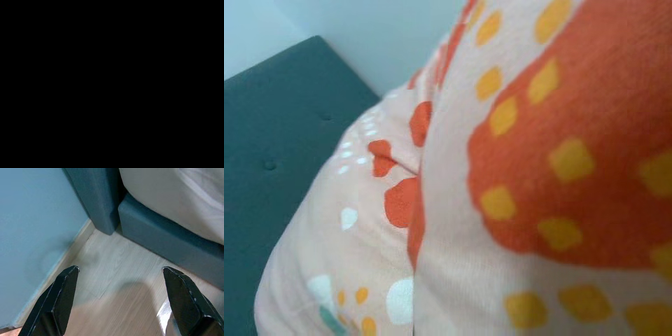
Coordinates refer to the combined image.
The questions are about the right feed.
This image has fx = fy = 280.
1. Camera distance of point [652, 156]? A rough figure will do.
9 centimeters
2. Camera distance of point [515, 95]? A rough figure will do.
9 centimeters
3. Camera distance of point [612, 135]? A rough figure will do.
7 centimeters
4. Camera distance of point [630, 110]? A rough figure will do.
7 centimeters
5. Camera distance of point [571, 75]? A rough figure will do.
8 centimeters
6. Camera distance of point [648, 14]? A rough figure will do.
7 centimeters
